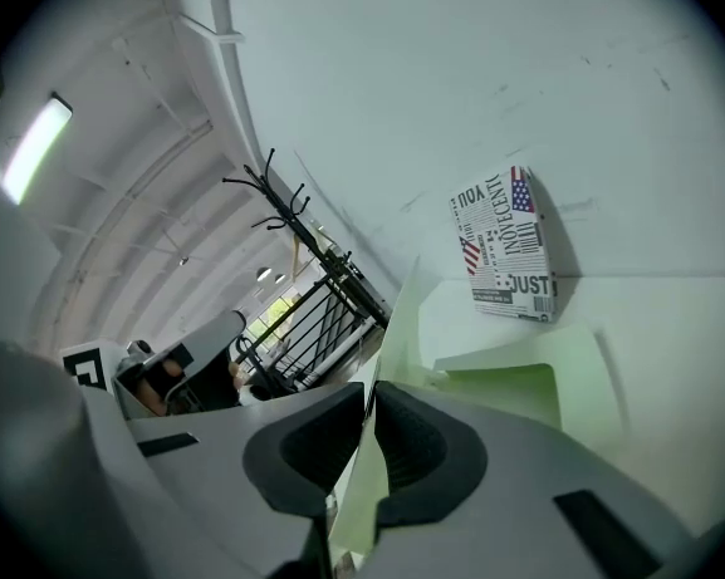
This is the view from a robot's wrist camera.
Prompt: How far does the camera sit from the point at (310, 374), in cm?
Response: 253.8 cm.

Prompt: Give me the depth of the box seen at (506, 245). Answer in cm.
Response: 27.8 cm.

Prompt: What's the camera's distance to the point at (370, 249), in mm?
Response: 1025 mm.

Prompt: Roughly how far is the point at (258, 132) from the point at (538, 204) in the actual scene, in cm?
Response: 152.6 cm.

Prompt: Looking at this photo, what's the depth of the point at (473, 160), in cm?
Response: 28.4 cm.

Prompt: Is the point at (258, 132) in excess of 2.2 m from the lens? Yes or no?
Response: No.

